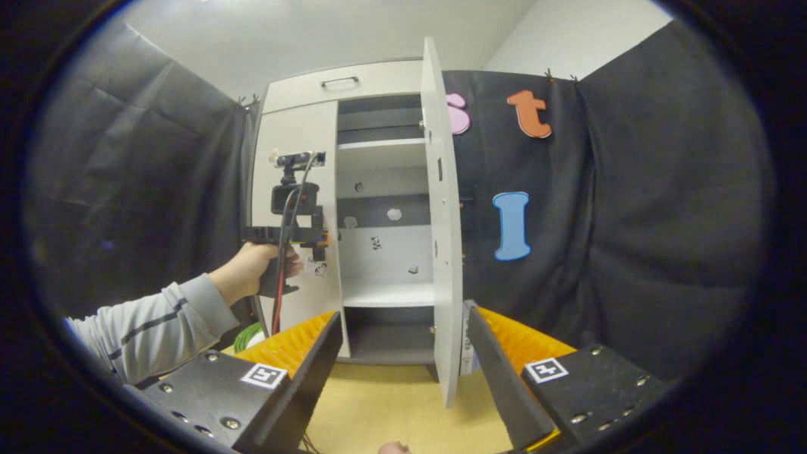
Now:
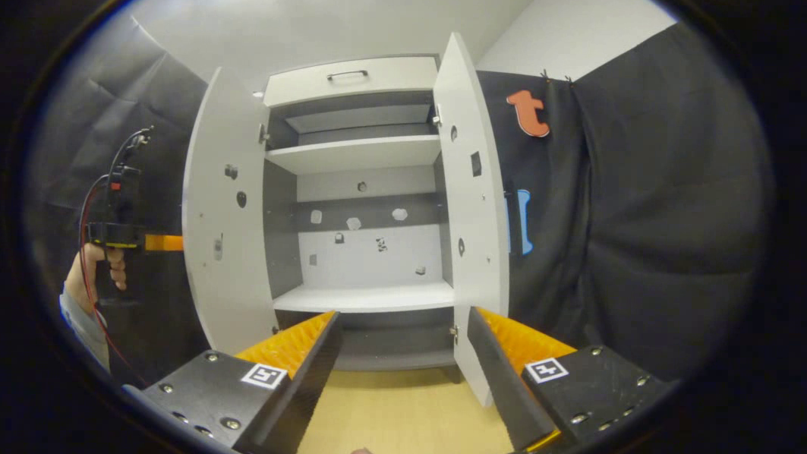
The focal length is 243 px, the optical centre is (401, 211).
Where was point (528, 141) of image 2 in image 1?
[528, 142]
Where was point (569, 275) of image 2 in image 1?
[568, 280]
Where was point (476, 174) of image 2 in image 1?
[440, 178]
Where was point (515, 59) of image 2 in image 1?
[522, 59]
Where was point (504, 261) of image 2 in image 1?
[457, 265]
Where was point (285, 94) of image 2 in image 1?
[282, 101]
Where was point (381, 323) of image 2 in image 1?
[375, 319]
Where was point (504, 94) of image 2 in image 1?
[505, 95]
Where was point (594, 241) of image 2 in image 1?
[595, 245]
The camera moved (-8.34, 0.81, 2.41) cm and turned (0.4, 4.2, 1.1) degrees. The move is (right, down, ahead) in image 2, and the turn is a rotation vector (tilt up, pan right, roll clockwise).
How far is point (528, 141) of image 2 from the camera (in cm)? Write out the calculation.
Match in image 1: (528, 142)
Lens distortion: too large to triangulate
Depth ≈ 93.3 cm
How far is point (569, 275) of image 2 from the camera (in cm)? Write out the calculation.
Match in image 1: (568, 280)
Lens distortion: too large to triangulate
Depth ≈ 91.2 cm
